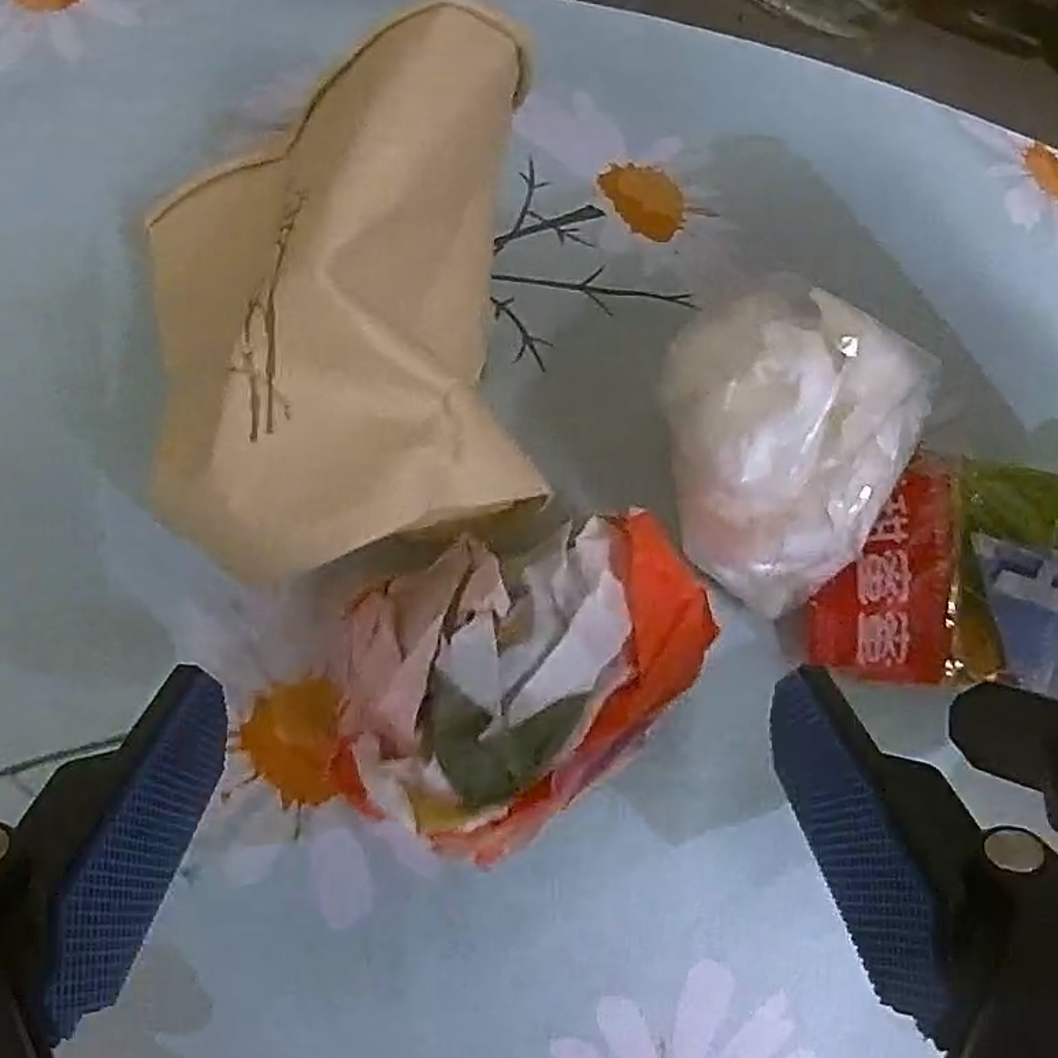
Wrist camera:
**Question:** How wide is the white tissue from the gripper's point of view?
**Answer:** 1.6 inches

